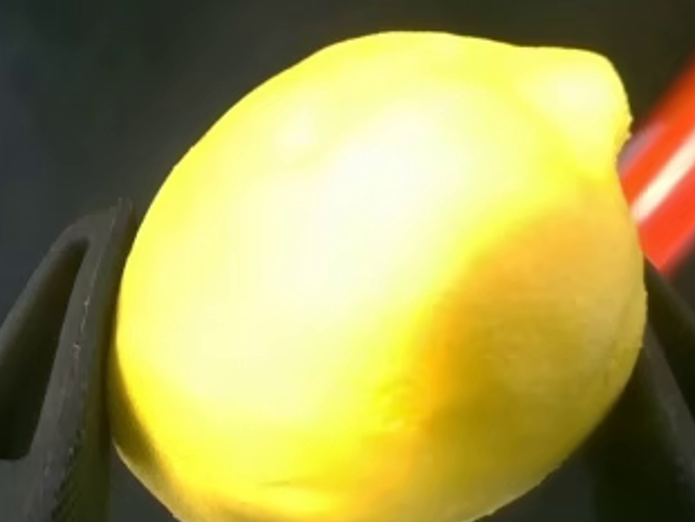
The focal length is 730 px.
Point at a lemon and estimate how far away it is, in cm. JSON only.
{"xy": [380, 294], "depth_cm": 7.1}
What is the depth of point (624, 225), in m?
0.082
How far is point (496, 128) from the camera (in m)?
0.075
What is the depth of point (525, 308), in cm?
7.4
